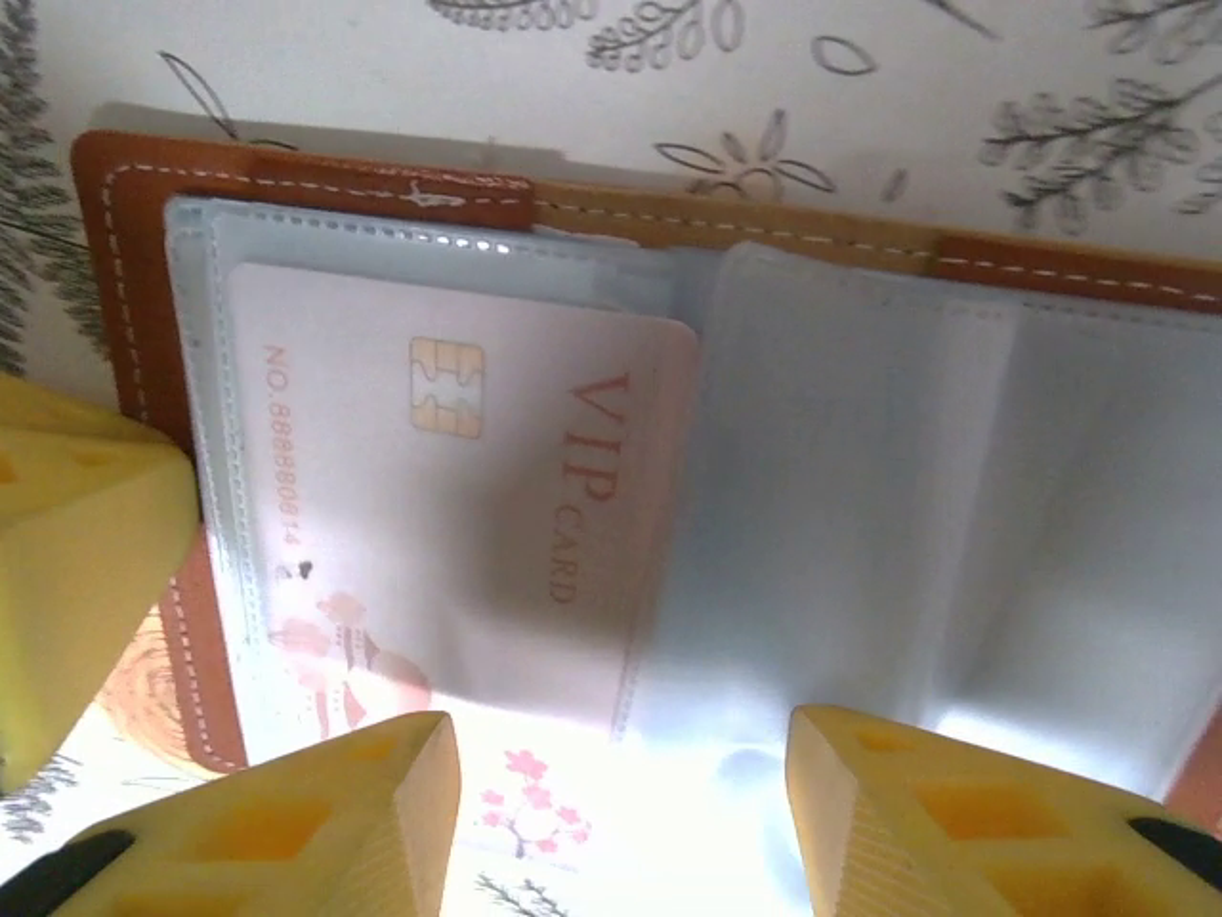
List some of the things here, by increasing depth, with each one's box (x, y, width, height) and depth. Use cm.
- brown leather card holder: [73, 132, 1149, 640], 9.2 cm
- pink VIP card: [223, 264, 474, 494], 9.3 cm

